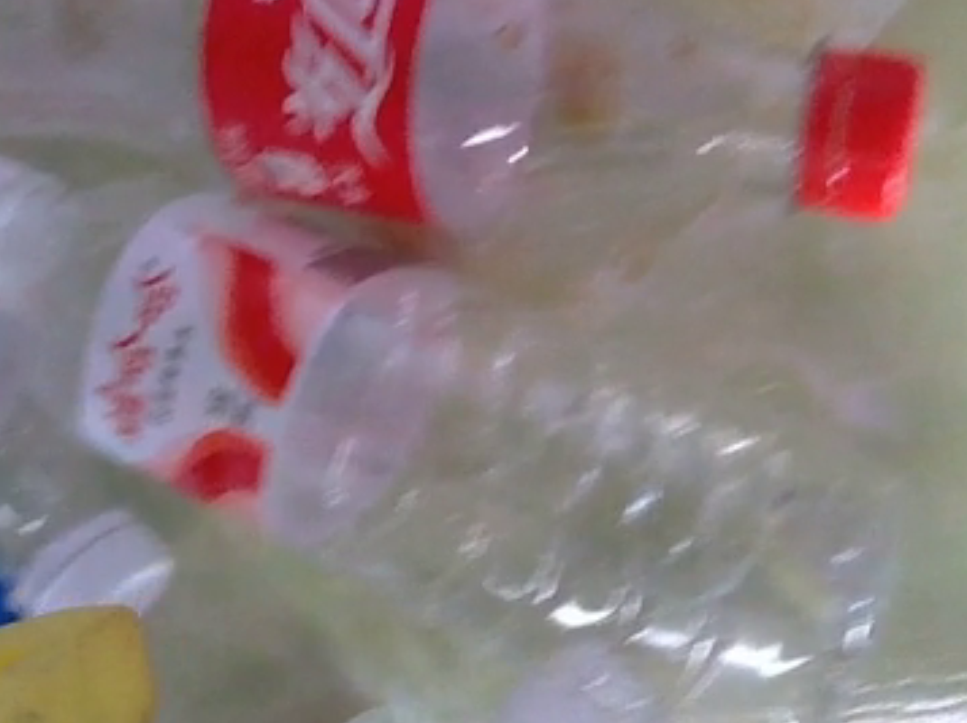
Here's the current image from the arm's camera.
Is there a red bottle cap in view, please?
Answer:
Yes, there is.
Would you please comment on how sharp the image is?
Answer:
The image is rather blurry, with fine details and small text hard to make out.
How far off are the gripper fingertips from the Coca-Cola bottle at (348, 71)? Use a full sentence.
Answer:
The gap from the gripper tips to the Coca-Cola bottle at (348, 71) is around 0.121 metres.
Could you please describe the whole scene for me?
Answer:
Clear plastic bottles are lying close together on a pale, greenish background. One has a red label with white lettering, and another has a white label with red markings. Part of a yellow object shows in the lower left corner.
